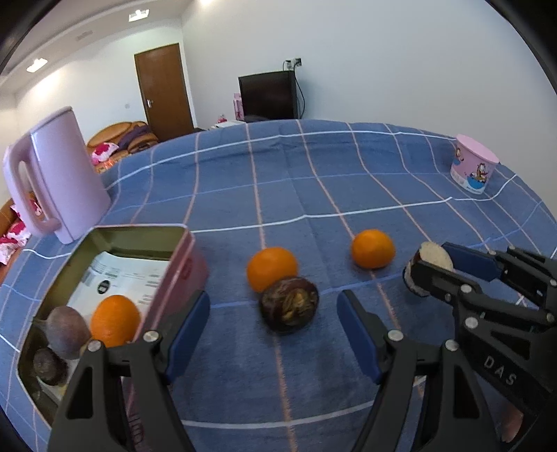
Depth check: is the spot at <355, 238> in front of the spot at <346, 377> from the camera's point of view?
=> no
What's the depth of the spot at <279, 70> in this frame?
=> about 140.0 centimetres
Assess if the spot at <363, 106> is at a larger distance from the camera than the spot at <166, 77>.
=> no
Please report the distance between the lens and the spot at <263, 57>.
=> about 142.7 centimetres
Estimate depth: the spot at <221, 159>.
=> about 31.8 centimetres
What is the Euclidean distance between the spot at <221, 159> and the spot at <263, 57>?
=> about 188.6 centimetres
